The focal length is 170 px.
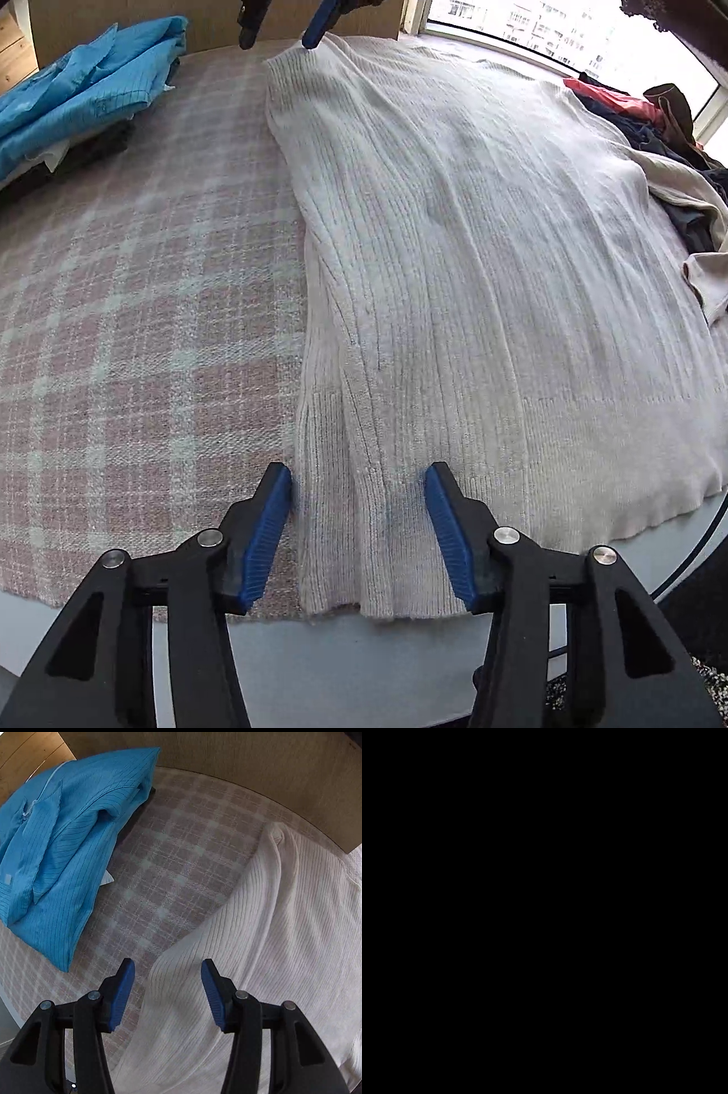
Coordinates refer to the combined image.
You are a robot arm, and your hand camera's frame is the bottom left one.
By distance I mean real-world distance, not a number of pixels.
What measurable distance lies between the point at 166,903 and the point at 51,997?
0.230 m

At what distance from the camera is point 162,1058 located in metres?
0.138

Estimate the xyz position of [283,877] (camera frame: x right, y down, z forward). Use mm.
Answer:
(101, -36, 145)

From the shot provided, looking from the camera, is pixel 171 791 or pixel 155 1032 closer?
pixel 155 1032

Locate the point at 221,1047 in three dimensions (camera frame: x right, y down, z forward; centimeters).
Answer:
(4.7, 14.3, 13.9)

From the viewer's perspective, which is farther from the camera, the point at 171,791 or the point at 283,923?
the point at 171,791

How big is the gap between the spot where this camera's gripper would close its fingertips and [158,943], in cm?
4.2

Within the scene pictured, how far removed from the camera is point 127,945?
17.1 cm

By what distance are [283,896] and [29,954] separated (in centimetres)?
36.4

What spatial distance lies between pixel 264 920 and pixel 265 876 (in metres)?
0.041

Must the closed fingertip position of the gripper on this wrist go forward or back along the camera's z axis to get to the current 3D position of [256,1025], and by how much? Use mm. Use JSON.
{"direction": "back", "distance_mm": 74}

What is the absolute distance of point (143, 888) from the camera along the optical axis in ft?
0.574

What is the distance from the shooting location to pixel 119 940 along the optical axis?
17.3cm

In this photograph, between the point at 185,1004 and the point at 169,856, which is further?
the point at 169,856

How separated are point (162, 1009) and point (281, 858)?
0.639 feet

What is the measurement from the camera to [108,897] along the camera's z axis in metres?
0.181

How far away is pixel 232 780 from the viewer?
6.64 inches

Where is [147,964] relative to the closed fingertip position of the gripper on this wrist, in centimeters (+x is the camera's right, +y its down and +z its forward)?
(-2.5, 1.2, 3.8)

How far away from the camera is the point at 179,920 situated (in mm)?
166

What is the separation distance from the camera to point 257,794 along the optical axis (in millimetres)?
165

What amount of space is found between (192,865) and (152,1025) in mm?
170

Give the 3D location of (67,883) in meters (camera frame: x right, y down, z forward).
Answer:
(-0.102, -0.028, 0.129)

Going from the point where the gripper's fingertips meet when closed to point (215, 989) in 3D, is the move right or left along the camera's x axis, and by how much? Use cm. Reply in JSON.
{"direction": "right", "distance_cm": 2.7}

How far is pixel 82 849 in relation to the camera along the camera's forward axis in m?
0.131

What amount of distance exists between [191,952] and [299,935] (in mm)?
107
